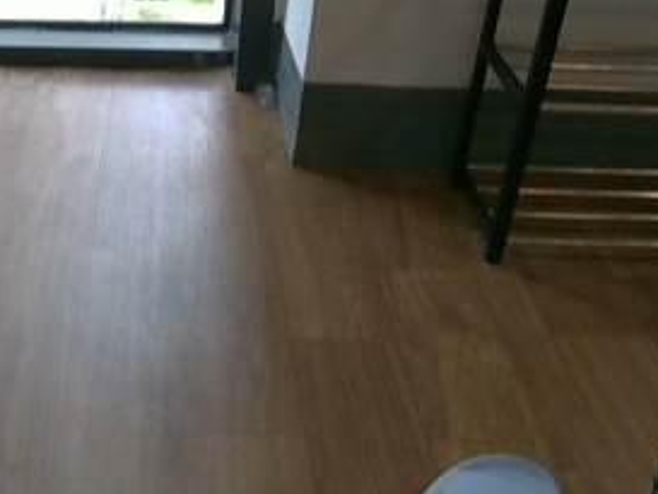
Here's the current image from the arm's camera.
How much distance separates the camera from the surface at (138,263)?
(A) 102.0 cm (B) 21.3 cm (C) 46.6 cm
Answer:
A
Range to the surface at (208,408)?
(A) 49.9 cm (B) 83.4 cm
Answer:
B
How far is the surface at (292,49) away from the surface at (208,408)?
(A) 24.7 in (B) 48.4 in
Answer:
A
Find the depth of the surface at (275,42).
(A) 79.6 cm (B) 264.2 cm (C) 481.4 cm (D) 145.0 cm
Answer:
D
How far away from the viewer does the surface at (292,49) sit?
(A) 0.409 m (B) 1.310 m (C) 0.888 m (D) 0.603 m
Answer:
B
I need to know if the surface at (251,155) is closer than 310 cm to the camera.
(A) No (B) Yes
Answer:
B
